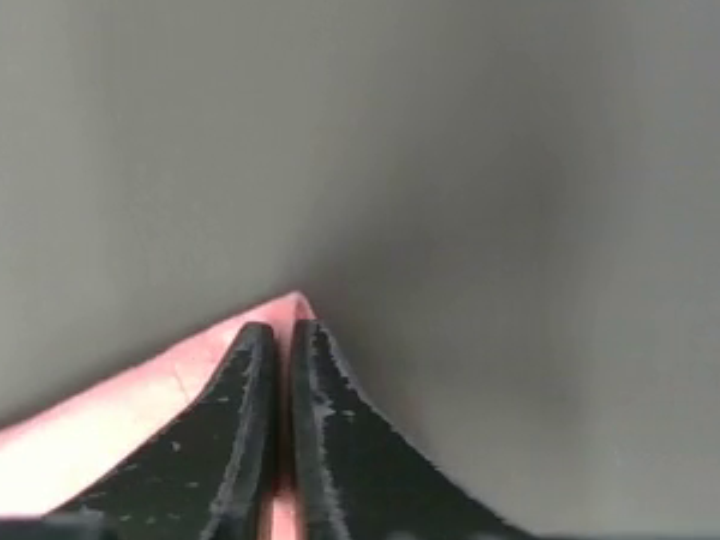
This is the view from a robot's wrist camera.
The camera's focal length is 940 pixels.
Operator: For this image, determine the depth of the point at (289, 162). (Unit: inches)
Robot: The depth is 5.8 inches.
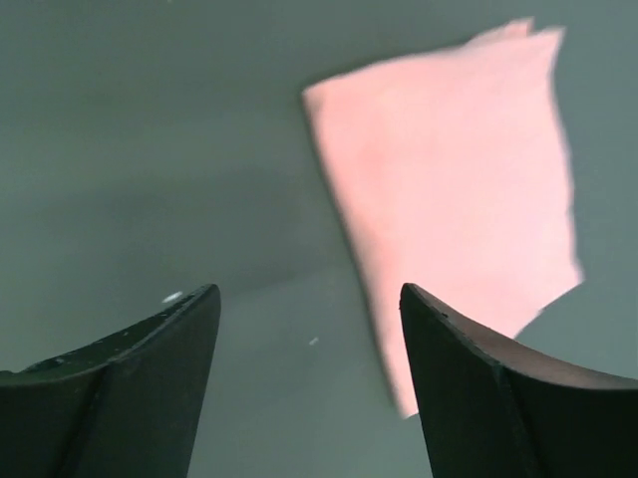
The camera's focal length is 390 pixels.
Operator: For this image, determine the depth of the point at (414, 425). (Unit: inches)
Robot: The depth is 11.5 inches.
